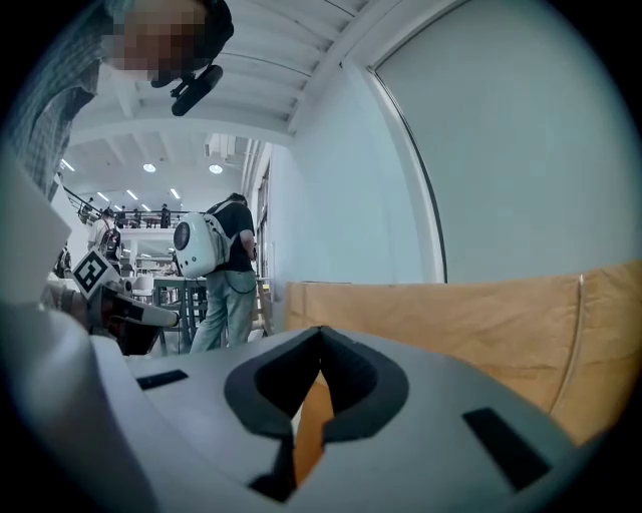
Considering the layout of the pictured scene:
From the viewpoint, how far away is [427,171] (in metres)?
0.541

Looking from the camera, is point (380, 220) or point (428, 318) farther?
point (380, 220)

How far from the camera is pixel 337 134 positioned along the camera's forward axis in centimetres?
84.0

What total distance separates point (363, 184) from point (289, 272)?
1126 mm

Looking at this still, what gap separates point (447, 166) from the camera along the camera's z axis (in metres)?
0.463

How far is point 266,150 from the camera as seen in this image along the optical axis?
12.266ft

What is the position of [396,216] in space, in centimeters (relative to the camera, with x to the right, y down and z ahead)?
(28.0, -13.8, 51.6)

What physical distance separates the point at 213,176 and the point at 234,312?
630.7 cm

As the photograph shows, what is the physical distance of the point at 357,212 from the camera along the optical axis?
0.712m

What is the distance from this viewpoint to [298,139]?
55.27 inches

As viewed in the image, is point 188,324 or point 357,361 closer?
point 357,361

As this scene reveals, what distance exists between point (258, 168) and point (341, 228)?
16.388ft

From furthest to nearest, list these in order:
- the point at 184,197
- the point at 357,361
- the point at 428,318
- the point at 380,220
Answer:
1. the point at 184,197
2. the point at 380,220
3. the point at 428,318
4. the point at 357,361

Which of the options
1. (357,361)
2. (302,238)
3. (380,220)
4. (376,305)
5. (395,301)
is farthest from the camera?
(302,238)

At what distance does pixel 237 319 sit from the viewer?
931 millimetres

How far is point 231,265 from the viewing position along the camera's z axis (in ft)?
3.147

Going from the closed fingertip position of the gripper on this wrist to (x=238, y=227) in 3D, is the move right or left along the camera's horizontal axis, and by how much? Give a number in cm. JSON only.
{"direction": "left", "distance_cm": 57.4}

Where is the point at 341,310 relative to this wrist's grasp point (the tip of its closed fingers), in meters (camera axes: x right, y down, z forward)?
(0.106, 0.216, 0.590)

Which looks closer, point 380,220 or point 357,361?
point 357,361

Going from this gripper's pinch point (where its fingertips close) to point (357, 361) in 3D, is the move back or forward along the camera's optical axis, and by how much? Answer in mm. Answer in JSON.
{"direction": "back", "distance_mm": 40}

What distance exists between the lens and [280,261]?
1.834 m

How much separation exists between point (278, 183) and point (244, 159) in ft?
13.189

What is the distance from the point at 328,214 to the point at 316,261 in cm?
32.6

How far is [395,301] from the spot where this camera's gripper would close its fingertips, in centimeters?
45.3

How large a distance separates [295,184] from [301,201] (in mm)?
276

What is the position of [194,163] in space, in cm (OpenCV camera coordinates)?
(-470.2, -336.4, 413.2)

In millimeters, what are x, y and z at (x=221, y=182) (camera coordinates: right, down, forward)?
(-3942, -2832, 5038)
